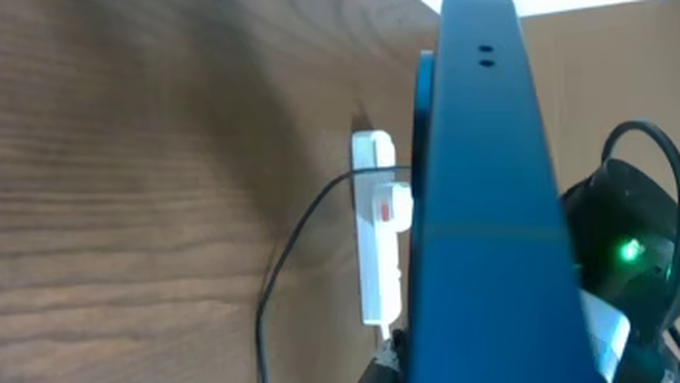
**Question:** Check which of the spot at pixel [25, 202] and the spot at pixel [207, 372] is farther from the camera. Answer in JSON.
**Answer:** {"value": "spot at pixel [207, 372]"}

**Question:** Please report the distance between the lens and the spot at pixel [113, 22]. Give it in centimetres. Answer in JSON.
**Answer:** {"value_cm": 38.3}

**Question:** Where along the depth axis is the spot at pixel [232, 169], counting from the camera? Give it in centimetres. Answer in JSON.
**Answer:** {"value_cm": 48.1}

**Question:** Depth to the spot at pixel [152, 180], please. Give it in centimetres. Answer in JSON.
**Answer:** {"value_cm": 40.7}

